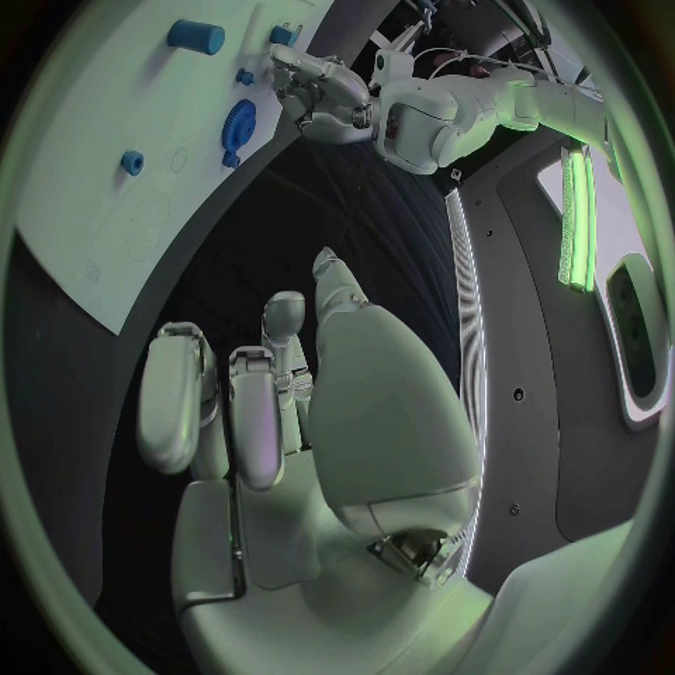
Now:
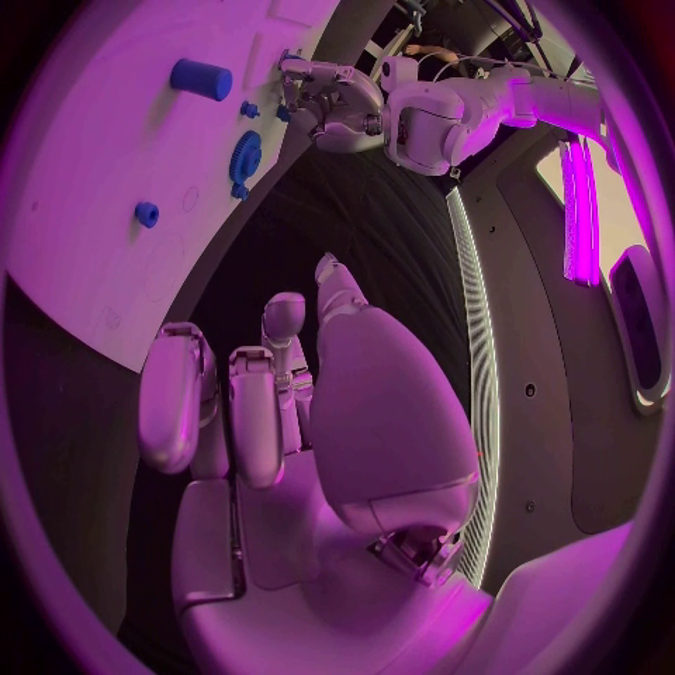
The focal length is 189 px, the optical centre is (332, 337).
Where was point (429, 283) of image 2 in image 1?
[423, 280]
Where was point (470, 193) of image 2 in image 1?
[470, 195]
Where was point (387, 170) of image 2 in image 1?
[387, 165]
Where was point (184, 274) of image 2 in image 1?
[169, 238]
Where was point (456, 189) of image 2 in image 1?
[456, 190]
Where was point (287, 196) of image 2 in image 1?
[284, 178]
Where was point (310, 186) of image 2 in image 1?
[307, 170]
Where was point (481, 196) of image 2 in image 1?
[481, 200]
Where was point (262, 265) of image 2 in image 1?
[253, 243]
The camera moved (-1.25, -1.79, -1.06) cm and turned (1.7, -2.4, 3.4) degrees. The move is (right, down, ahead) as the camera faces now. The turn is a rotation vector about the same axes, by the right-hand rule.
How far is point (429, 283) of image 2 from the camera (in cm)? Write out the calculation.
In image 1: (423, 280)
Lens distortion: too large to triangulate
Estimated depth ≈ 115.4 cm
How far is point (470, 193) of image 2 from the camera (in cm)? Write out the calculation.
In image 1: (470, 195)
Lens distortion: too large to triangulate
Estimated depth ≈ 191.1 cm
